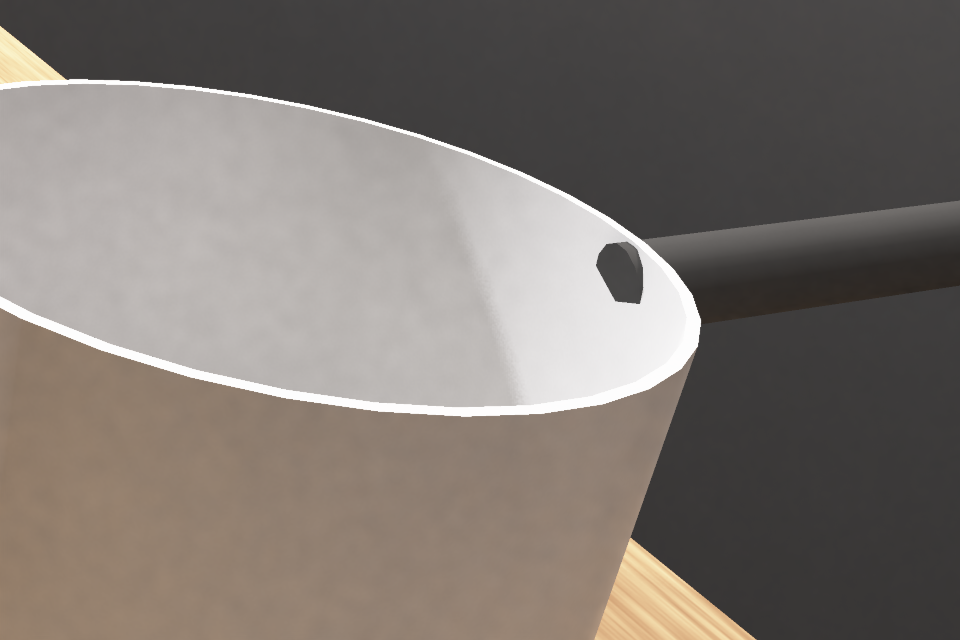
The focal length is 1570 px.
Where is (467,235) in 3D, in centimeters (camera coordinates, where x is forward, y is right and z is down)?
(39.8, -0.3, -2.1)

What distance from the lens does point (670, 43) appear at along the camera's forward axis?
33.41 inches

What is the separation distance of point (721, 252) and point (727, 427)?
478 millimetres

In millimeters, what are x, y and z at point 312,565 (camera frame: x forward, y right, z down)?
(258, -27, 40)

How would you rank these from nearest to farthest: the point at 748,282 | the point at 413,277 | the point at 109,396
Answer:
the point at 109,396, the point at 748,282, the point at 413,277

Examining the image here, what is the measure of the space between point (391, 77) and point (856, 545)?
460mm

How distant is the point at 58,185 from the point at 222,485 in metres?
0.15

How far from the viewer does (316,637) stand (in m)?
0.26

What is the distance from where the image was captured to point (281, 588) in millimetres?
259

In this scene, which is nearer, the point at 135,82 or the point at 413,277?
the point at 135,82

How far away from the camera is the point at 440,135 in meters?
1.01

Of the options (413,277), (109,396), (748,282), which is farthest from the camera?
(413,277)

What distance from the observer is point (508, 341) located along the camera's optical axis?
1.298 feet

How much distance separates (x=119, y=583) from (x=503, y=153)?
2.369ft

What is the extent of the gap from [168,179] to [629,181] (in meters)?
0.51

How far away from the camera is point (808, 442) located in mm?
789

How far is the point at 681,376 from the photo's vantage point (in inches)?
11.83

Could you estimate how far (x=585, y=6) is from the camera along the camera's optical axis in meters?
0.90

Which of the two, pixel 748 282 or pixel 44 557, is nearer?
pixel 44 557

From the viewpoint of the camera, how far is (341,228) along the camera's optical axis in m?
0.41

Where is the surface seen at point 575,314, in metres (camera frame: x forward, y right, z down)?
(0.378, 0.023, -0.001)

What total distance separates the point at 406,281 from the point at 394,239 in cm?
1.1

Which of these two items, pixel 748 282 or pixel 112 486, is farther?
pixel 748 282
